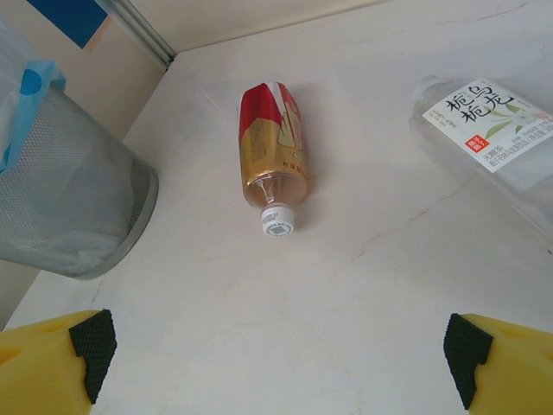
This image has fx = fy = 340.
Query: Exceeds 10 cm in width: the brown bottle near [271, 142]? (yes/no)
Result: no
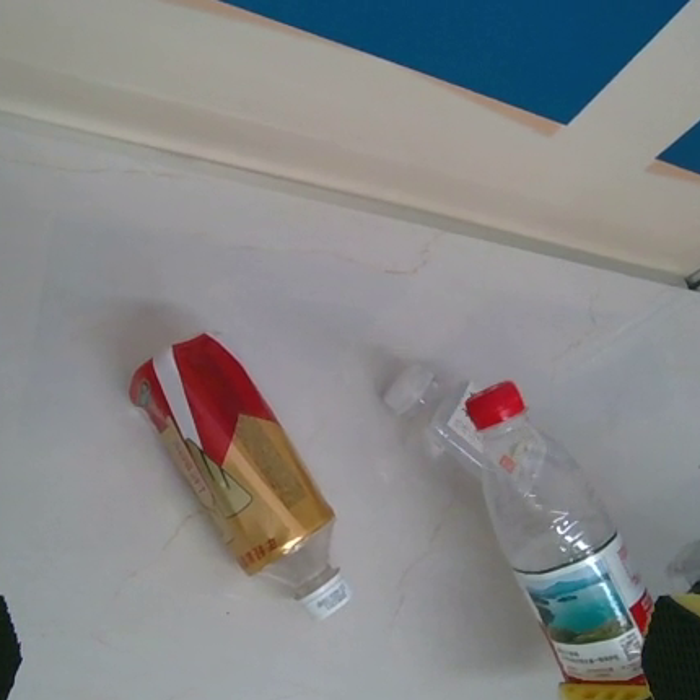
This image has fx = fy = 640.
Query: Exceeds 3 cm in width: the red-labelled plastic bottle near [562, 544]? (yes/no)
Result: yes
